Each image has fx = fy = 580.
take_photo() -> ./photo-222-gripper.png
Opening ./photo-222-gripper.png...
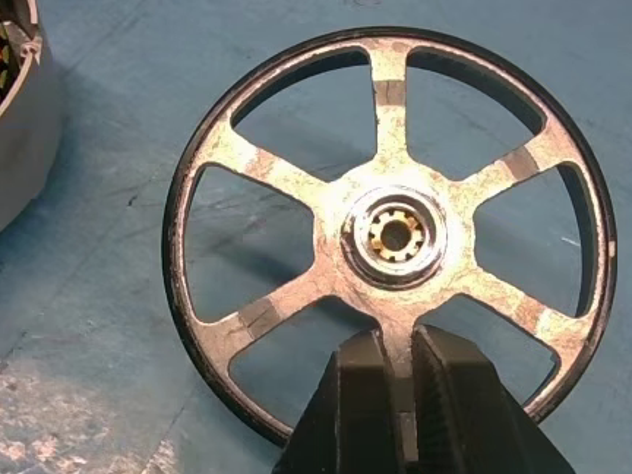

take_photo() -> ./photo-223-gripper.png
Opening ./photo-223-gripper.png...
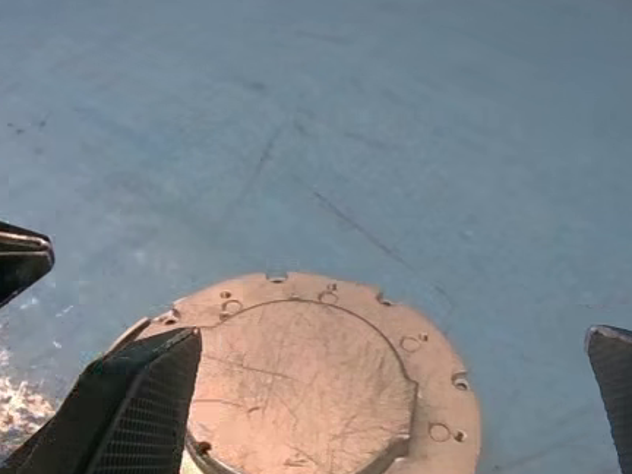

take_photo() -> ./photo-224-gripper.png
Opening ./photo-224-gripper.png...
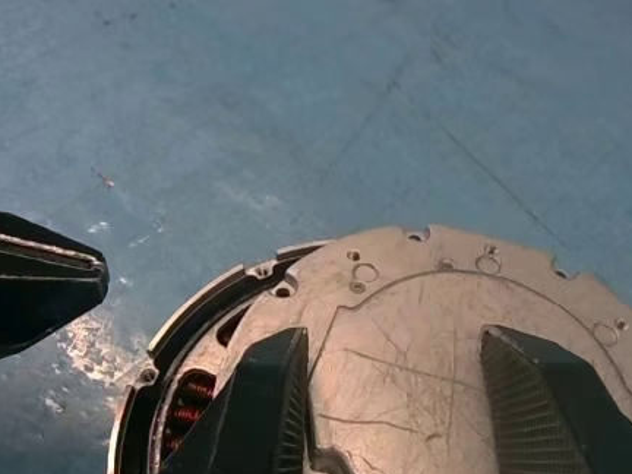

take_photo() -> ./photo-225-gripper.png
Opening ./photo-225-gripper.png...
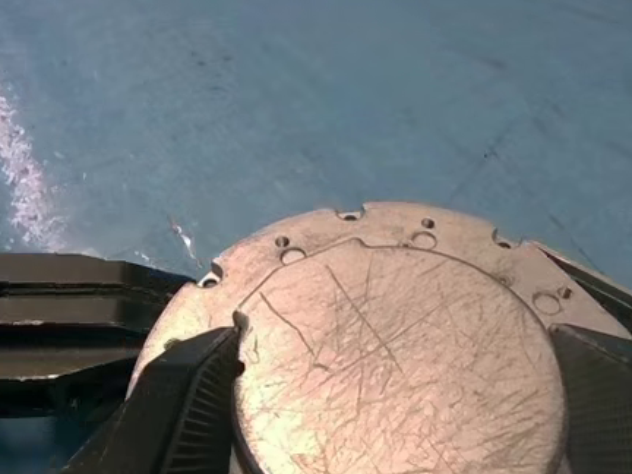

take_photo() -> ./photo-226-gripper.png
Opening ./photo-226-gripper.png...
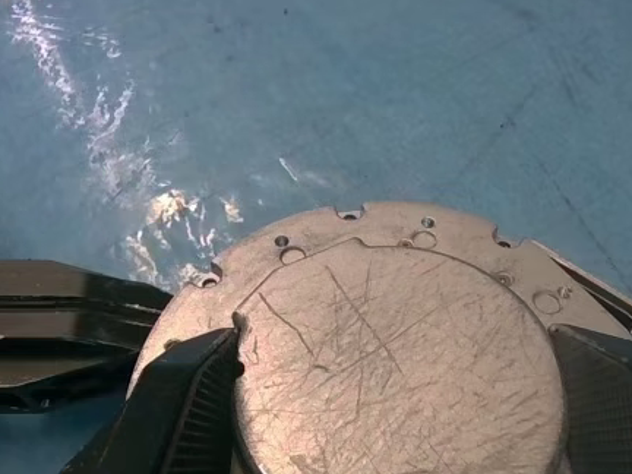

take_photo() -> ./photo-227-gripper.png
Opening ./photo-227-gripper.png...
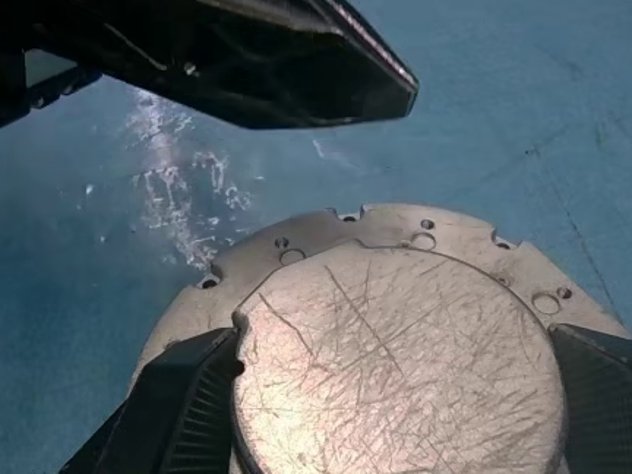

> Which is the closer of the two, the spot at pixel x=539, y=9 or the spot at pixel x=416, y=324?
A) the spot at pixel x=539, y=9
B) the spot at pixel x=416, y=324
B) the spot at pixel x=416, y=324
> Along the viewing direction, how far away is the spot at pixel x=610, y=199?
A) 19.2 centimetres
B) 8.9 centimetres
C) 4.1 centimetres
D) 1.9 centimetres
A) 19.2 centimetres
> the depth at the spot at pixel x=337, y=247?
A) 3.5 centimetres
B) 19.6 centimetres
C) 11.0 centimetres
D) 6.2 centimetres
C) 11.0 centimetres
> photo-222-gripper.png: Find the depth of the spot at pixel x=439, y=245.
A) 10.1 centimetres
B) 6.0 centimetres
A) 10.1 centimetres
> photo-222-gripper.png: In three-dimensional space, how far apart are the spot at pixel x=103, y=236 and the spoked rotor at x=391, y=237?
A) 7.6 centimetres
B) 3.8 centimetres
A) 7.6 centimetres
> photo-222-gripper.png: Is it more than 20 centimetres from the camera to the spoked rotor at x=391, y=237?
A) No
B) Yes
A) No
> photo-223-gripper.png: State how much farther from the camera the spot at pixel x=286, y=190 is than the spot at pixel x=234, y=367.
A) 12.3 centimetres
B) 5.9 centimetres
A) 12.3 centimetres
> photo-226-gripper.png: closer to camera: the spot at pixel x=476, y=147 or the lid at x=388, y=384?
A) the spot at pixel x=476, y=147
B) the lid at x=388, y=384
B) the lid at x=388, y=384
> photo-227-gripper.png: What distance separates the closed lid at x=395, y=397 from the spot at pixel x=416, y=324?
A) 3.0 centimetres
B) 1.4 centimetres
B) 1.4 centimetres
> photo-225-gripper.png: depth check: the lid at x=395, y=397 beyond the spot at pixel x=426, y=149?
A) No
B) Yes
A) No
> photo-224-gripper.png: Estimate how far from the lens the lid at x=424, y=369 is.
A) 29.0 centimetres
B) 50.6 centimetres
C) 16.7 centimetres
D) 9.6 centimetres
D) 9.6 centimetres
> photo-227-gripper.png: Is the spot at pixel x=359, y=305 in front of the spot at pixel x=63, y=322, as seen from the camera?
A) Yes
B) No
A) Yes
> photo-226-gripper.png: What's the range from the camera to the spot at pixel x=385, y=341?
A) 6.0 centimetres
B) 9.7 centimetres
B) 9.7 centimetres
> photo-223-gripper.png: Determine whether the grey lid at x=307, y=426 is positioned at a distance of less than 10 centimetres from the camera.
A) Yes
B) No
B) No
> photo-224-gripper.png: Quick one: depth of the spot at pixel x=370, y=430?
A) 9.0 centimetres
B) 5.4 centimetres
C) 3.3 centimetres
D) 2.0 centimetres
A) 9.0 centimetres
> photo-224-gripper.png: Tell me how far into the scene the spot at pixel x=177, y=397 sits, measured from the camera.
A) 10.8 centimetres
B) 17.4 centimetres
A) 10.8 centimetres
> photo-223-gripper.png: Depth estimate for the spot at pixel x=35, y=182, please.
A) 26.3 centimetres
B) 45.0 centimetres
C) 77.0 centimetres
A) 26.3 centimetres
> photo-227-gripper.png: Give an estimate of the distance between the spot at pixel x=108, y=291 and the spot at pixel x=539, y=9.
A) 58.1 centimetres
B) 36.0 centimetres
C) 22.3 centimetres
C) 22.3 centimetres
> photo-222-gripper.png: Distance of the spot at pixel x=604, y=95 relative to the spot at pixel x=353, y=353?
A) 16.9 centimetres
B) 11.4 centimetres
A) 16.9 centimetres
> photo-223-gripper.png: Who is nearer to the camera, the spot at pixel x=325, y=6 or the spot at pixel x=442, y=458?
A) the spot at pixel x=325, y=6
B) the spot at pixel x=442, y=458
B) the spot at pixel x=442, y=458
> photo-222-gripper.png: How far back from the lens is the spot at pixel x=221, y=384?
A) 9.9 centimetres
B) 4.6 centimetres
A) 9.9 centimetres
